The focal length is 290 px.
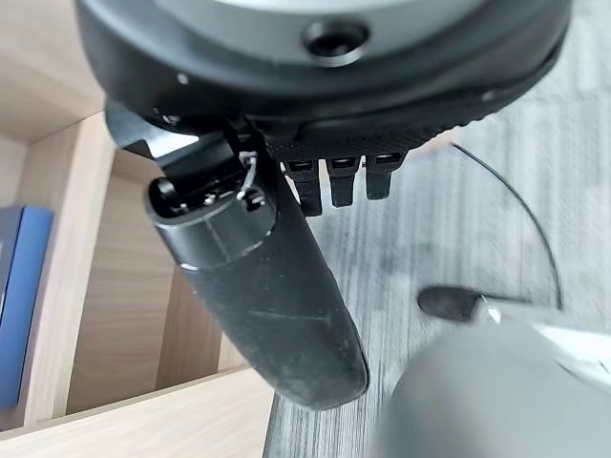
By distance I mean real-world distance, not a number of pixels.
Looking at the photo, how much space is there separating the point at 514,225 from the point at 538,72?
58.5 cm

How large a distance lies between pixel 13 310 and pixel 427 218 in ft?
2.284

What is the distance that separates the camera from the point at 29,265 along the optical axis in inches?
16.05

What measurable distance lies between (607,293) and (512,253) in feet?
0.463

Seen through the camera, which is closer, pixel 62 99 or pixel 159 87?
pixel 159 87

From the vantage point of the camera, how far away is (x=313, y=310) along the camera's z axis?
7.5 centimetres

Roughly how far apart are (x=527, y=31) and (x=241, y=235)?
58mm

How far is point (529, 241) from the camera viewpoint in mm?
511

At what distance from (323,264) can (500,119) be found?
65.6cm

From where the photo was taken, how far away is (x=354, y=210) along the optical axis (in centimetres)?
67.6

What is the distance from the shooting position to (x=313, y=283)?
2.91 inches

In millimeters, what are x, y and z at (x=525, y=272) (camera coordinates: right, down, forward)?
(389, 60, 506)

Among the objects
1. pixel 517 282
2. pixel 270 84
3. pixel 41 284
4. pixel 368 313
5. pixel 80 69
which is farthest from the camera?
pixel 368 313

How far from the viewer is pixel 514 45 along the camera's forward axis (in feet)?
0.141

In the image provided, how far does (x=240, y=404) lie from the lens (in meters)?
0.623

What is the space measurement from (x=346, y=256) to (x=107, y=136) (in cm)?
49.1

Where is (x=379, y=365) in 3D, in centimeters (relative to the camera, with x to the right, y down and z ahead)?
(15.8, 26.7, 60.2)

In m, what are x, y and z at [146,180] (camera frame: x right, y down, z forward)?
(-0.350, -0.127, 0.644)

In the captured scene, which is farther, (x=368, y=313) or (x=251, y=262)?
(x=368, y=313)

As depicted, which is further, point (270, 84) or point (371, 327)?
point (371, 327)

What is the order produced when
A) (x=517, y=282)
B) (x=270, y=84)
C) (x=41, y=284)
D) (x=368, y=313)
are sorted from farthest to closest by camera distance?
(x=368, y=313), (x=517, y=282), (x=41, y=284), (x=270, y=84)

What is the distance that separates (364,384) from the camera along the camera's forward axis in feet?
0.319

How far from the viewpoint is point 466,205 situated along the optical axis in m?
0.565
